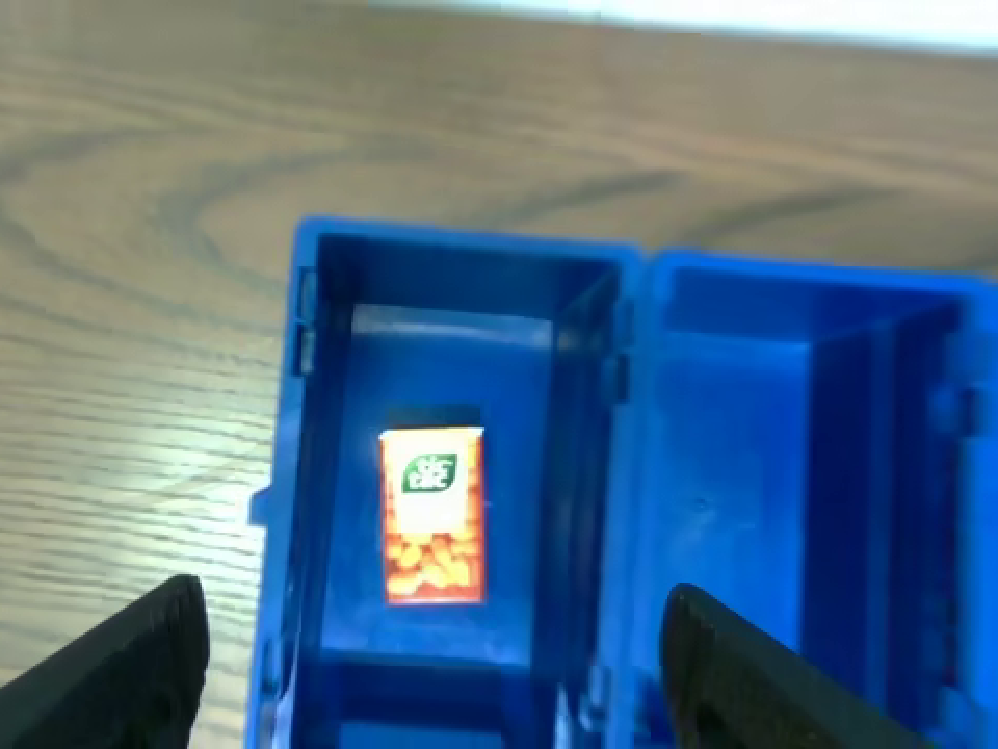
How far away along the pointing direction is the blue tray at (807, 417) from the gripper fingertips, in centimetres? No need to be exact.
16

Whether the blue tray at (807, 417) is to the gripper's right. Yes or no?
yes

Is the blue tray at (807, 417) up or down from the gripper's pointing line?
down

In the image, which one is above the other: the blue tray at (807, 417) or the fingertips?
the blue tray at (807, 417)

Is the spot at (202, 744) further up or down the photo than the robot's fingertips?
down

